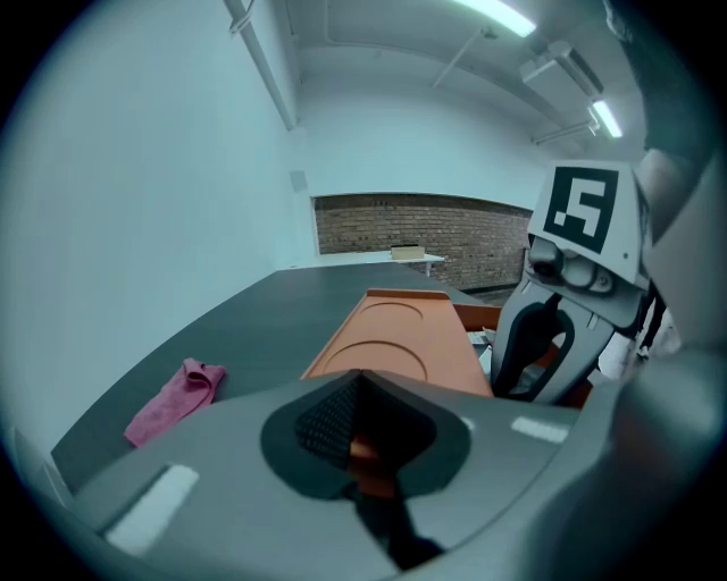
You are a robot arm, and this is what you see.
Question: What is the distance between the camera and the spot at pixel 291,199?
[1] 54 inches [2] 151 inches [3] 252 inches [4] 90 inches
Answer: 1

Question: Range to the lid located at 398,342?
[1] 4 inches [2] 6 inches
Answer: 2

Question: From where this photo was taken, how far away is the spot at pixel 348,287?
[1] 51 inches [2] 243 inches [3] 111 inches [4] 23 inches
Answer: 4

